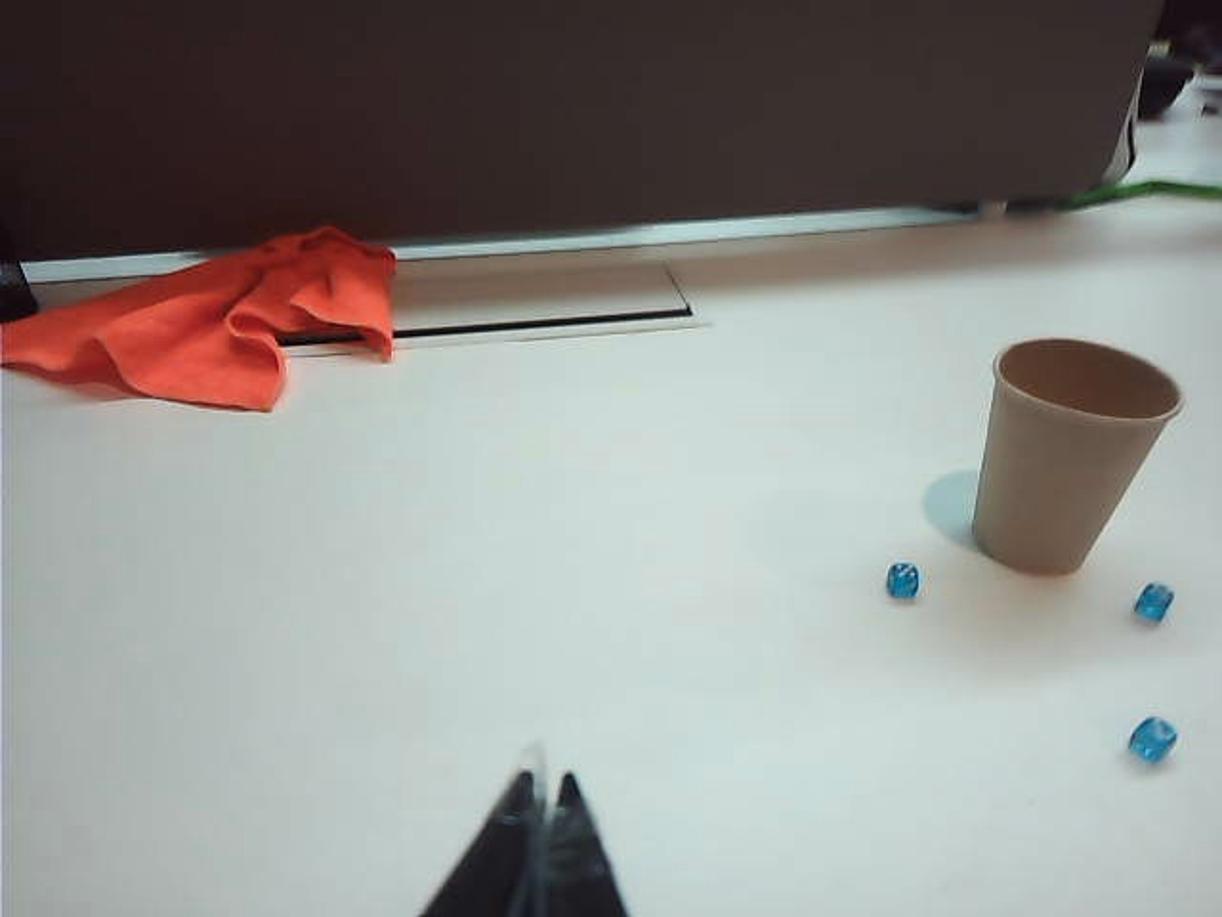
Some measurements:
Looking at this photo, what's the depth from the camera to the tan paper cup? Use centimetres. 39.1
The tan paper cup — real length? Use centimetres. 10.7
